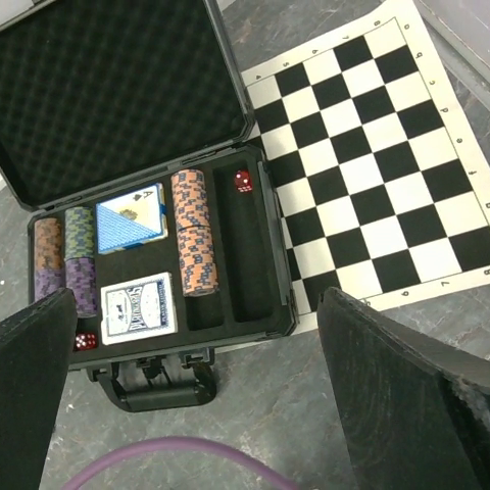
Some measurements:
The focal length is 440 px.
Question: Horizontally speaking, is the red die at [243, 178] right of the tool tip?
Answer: yes

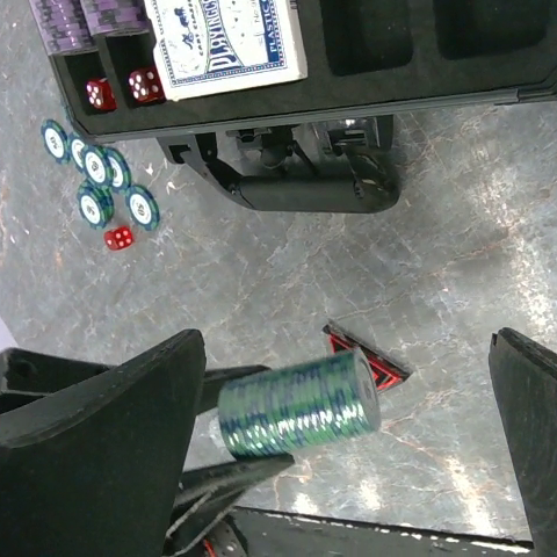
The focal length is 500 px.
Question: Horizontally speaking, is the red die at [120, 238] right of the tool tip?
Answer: no

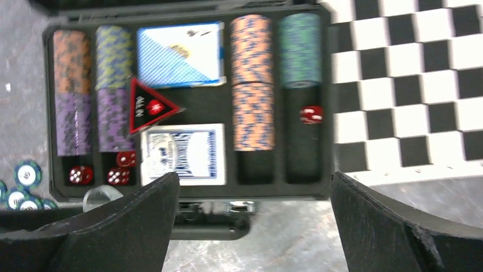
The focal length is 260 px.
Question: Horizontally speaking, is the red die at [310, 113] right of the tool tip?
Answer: yes

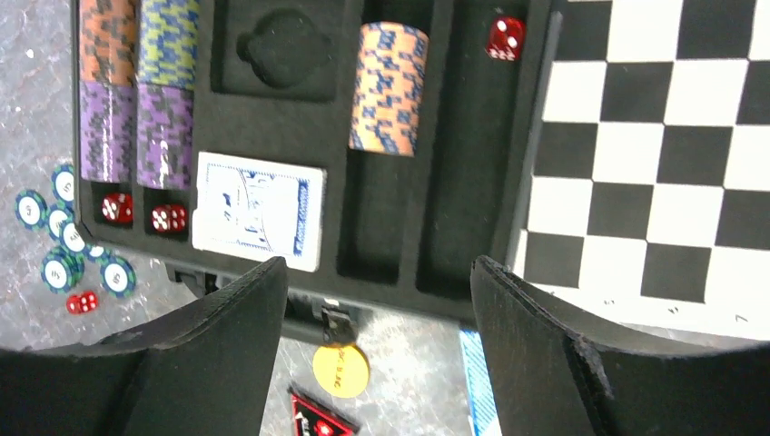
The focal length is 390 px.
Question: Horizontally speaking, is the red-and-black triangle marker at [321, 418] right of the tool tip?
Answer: no

